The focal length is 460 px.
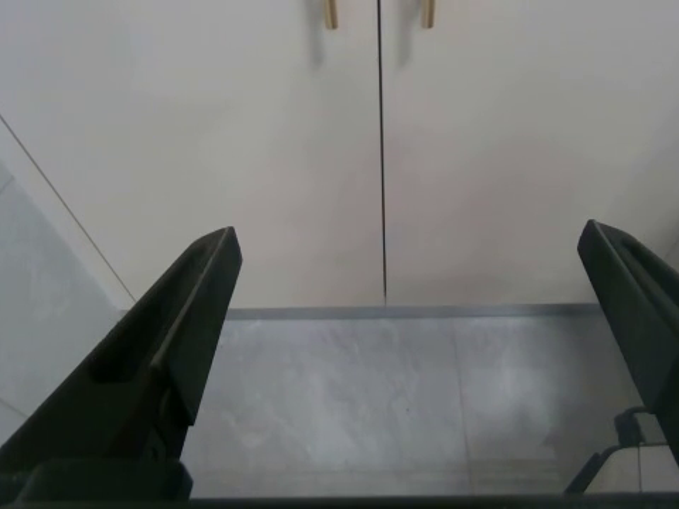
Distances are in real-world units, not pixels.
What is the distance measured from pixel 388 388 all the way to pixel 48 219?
510mm

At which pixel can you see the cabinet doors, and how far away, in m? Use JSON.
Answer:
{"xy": [521, 142], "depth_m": 0.477}

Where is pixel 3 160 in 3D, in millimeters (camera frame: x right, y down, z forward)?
(-345, -97, 508)

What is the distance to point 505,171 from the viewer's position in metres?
0.506

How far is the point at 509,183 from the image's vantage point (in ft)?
1.702

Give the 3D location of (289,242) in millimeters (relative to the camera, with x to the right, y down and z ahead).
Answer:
(-63, -16, 598)

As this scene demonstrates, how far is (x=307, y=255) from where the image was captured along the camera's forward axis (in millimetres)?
617

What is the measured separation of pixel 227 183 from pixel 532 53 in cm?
33.5

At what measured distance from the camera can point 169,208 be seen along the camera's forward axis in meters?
0.557

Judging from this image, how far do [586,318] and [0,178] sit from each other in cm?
85.6

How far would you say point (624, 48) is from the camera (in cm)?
39.8

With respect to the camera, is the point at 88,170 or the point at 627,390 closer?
the point at 88,170

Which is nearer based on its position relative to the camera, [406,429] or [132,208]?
[132,208]

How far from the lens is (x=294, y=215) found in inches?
22.17

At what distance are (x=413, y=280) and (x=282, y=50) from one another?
0.359m

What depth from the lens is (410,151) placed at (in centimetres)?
49.0

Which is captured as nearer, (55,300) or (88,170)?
(88,170)

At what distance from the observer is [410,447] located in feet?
2.166
